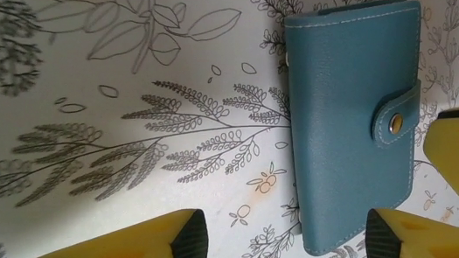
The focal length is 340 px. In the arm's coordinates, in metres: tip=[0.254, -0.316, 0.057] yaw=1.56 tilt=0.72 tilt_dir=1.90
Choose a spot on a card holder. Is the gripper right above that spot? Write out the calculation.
Card holder: at (351, 54)
Going straight down, the gripper lands at: (213, 173)
Gap right in the image ≈ 0.051 m
Gap up in the image ≈ 0.042 m
Image right, in the arm's axes = (cos(yaw), sin(yaw)) = (cos(1.56), sin(1.56)) = (0.011, 1.000)
Image up, in the arm's axes = (-sin(yaw), cos(yaw)) = (-1.000, 0.011)
Move = gap right · image right + gap up · image up = 0.051 · (0.011, 1.000) + 0.042 · (-1.000, 0.011) = (-0.041, 0.051) m
Goal = tip + move = (0.254, -0.316) + (-0.041, 0.051) = (0.213, -0.265) m
Length of the move = √((-0.041)² + 0.051²) = 0.065 m
Lined up (within 0.02 m)? 0.065 ≥ 0.02, so no
